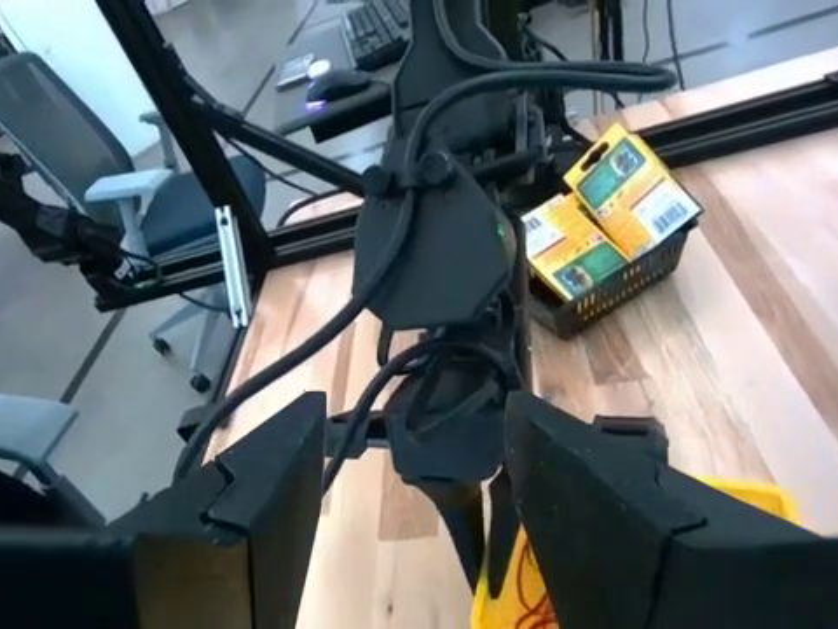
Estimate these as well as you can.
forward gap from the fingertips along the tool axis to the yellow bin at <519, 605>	144 mm
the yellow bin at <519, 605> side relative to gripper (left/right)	right
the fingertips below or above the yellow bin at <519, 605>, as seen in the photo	above
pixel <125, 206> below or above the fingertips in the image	above
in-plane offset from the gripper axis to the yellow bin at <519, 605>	76 mm to the right, 205 mm down
